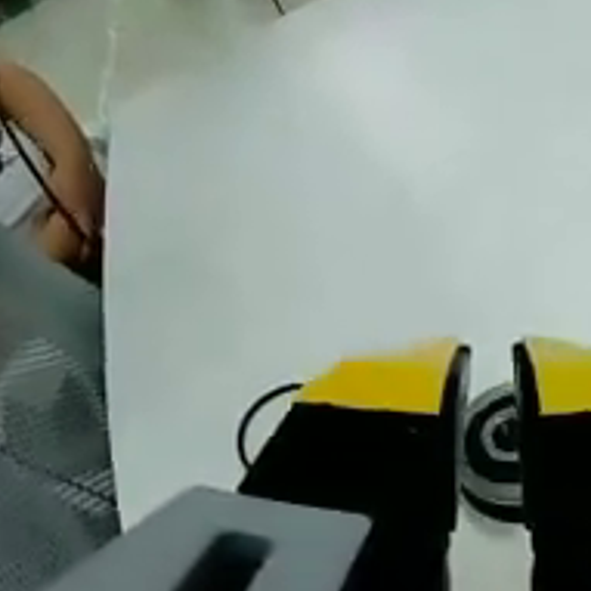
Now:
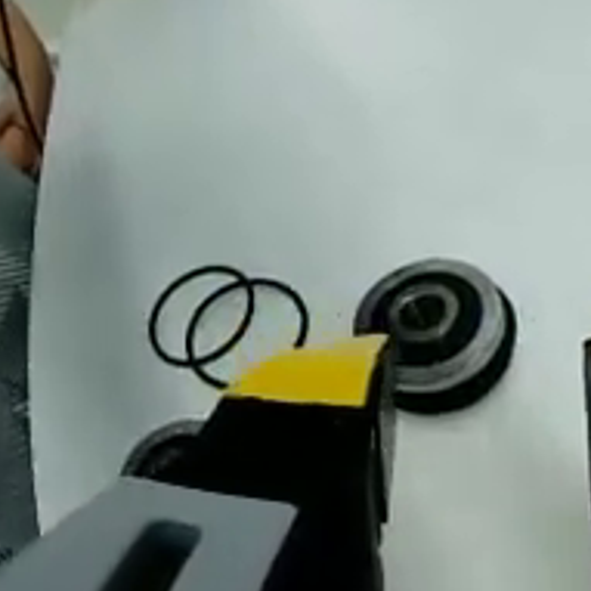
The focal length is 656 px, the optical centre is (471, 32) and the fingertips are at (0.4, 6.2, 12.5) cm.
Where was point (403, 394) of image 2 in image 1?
[478, 499]
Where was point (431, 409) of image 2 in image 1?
[503, 516]
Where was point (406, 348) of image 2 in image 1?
[487, 465]
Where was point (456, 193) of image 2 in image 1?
[497, 259]
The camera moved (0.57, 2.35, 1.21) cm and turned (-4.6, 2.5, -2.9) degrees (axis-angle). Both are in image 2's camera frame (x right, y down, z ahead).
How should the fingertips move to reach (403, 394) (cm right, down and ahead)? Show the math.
Match in image 1: (478, 499)
Lens distortion: too large to triangulate
Estimated depth ~ 14.9 cm
Right of the camera ~ -1.7 cm
Down from the camera ~ 9.3 cm
From the fingertips = (right, down, depth) - fingertips = (-1.7, 9.3, 14.9) - (0.4, 6.2, 12.5) = (-2.1, 3.1, 2.4) cm
Is that point where the fingertips would close? no
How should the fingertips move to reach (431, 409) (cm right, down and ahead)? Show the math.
Match in image 1: (503, 516)
Lens distortion: too large to triangulate
Estimated depth ~ 15.0 cm
Right of the camera ~ -1.0 cm
Down from the camera ~ 9.8 cm
From the fingertips = (right, down, depth) - fingertips = (-1.0, 9.8, 15.0) - (0.4, 6.2, 12.5) = (-1.4, 3.6, 2.5) cm
Is that point where the fingertips would close? no
